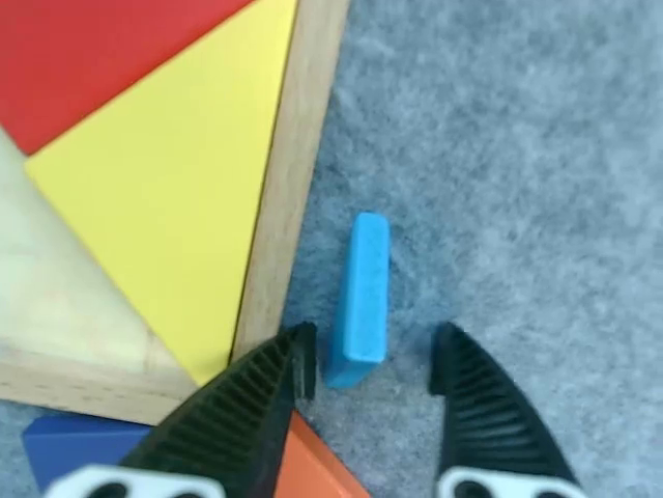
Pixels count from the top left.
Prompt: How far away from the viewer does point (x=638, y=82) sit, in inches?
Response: About 4.0in from the camera.

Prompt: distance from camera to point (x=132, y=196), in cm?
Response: Point (x=132, y=196) sits about 10.1cm away.

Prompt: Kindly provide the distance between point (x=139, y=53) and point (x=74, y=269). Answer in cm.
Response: Around 5.3cm.

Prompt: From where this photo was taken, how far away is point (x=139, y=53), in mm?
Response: I'd say 94mm.

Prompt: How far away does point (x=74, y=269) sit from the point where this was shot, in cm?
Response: Its depth is about 11.2cm.

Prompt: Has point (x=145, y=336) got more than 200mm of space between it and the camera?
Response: No.

